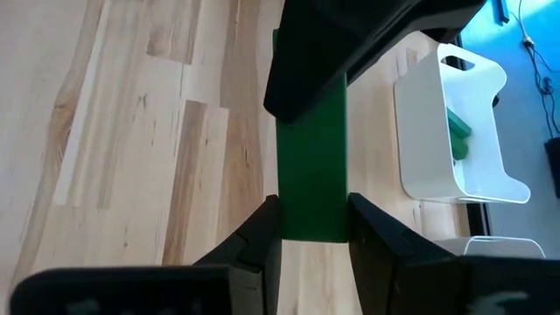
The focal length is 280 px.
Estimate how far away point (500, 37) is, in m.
2.34
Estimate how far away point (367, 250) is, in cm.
7.2
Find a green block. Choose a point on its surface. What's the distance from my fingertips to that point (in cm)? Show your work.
Where the fingertips would meet: pixel (312, 207), depth ~ 10.9 cm
Green block: pixel (311, 138), depth ~ 10.3 cm
Forward = object depth - fingertip depth = 10.3 - 10.9 = -0.6 cm
Right of the fingertips ~ -0.1 cm
Down from the fingertips ~ -2.6 cm
Straight-line distance = sqrt(forward**2 + right**2 + down**2) = sqrt((-0.6)**2 + (-0.1)**2 + (-2.6)**2) = 2.7 cm
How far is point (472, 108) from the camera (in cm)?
42.4
